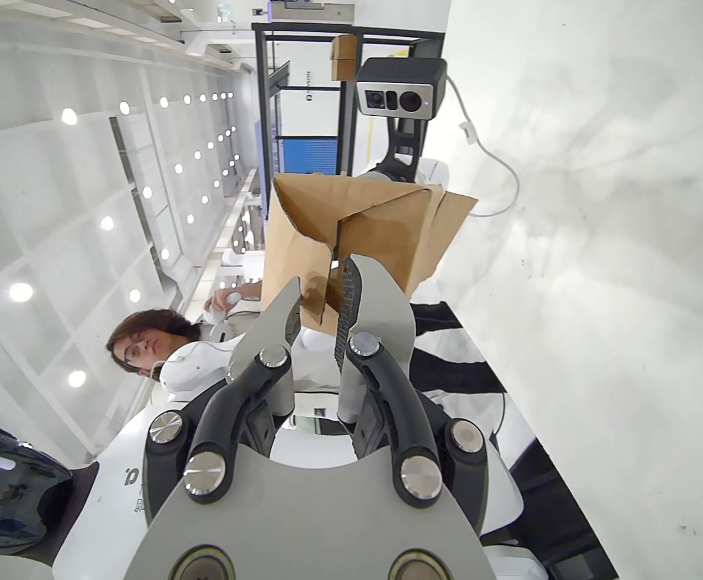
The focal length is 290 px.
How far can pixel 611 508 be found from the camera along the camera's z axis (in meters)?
0.26

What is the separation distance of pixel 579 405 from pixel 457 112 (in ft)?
1.47

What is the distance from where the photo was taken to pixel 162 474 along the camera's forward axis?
6.1 centimetres

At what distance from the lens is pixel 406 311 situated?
0.354 ft

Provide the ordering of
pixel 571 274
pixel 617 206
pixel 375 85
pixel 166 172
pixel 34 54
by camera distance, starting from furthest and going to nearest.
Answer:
pixel 166 172 → pixel 34 54 → pixel 571 274 → pixel 617 206 → pixel 375 85

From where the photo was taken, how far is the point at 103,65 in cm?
312.2

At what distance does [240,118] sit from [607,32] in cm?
663.4

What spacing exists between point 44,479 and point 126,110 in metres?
5.01

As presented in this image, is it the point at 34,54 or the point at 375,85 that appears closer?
the point at 375,85

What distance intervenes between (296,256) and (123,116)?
17.062 ft

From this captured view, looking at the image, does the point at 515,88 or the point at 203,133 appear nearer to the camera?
the point at 515,88

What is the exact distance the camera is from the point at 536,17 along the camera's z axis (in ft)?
0.96

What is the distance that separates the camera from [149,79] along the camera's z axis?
3874mm

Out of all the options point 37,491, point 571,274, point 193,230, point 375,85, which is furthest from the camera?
point 193,230

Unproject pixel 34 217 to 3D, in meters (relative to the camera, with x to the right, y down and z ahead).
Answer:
(-3.298, -0.735, 2.566)

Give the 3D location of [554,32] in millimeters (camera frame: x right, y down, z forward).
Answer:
(212, -264, 276)

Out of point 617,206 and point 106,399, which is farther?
point 106,399

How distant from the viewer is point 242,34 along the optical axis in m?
3.94

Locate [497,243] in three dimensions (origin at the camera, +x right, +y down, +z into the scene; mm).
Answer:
(199, -64, 412)

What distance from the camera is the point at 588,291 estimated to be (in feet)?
0.93

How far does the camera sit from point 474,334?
1.586ft

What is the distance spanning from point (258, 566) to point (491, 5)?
566mm

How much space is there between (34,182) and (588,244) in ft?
14.19
